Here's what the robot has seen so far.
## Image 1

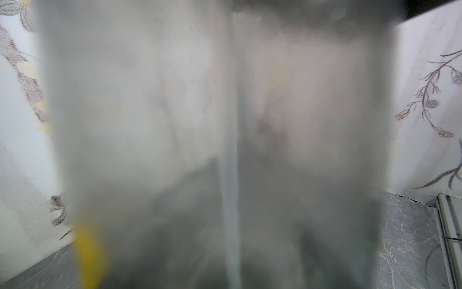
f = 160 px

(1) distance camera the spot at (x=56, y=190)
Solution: 409 mm
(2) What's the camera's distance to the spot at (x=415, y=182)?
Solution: 504 mm
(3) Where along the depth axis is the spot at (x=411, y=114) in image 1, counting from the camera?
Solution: 462 mm
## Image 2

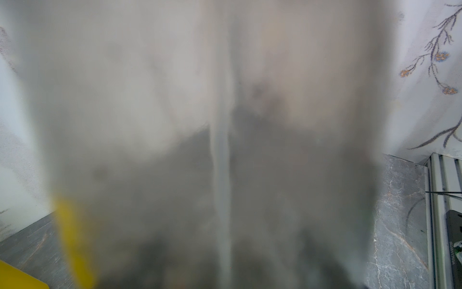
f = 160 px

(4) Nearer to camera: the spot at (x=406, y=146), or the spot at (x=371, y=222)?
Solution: the spot at (x=371, y=222)
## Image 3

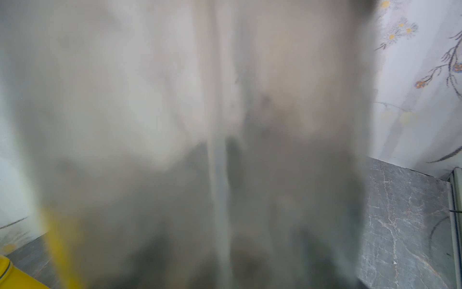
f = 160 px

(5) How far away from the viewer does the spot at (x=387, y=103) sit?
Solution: 482 mm
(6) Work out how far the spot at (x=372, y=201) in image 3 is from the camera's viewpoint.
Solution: 396 mm
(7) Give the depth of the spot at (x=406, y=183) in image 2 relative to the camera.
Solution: 415 mm
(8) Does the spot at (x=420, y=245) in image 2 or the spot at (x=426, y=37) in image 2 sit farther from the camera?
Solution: the spot at (x=426, y=37) in image 2
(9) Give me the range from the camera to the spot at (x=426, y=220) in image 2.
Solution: 343 mm
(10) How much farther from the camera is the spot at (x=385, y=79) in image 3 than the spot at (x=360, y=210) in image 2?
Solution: 87 mm
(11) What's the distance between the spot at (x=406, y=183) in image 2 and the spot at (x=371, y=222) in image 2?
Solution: 165 mm
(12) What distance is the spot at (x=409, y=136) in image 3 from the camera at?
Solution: 479 mm
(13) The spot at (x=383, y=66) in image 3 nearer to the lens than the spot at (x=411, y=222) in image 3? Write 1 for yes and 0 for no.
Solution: 0
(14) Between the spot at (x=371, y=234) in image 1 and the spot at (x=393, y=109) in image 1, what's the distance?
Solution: 362 mm
